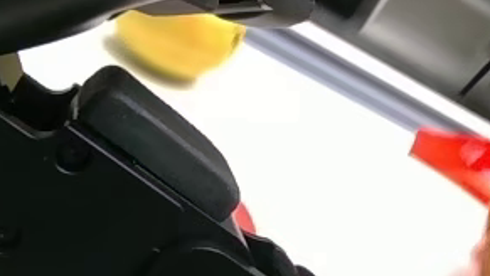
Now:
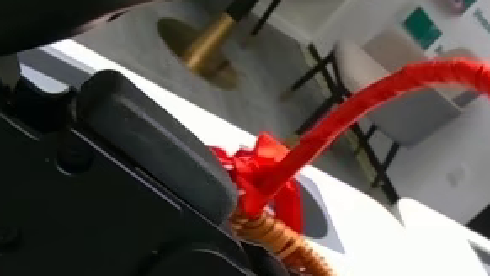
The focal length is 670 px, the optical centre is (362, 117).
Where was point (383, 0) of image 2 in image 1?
out of view
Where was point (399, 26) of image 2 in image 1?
out of view
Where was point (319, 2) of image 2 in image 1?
out of view
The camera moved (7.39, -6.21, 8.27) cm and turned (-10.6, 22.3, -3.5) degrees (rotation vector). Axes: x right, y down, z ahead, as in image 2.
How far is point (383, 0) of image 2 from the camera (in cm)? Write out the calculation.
In image 1: out of view, so can't triangulate
Depth by eye ≈ 399.0 cm
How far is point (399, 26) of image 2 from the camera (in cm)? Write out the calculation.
In image 1: out of view, so can't triangulate
Depth by eye ≈ 382.8 cm
